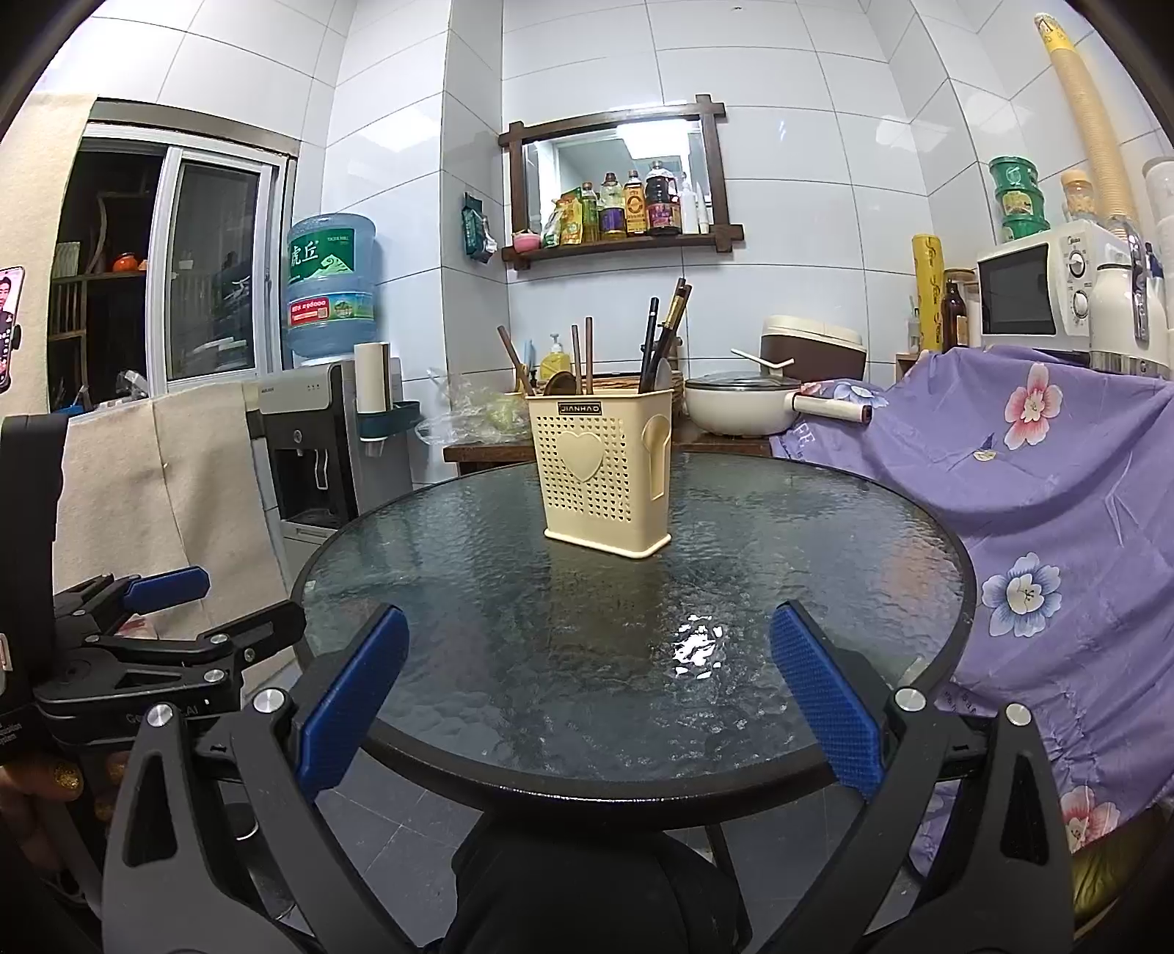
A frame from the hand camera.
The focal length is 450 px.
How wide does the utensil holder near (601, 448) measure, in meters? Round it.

0.14

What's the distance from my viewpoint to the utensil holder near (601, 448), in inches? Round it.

17

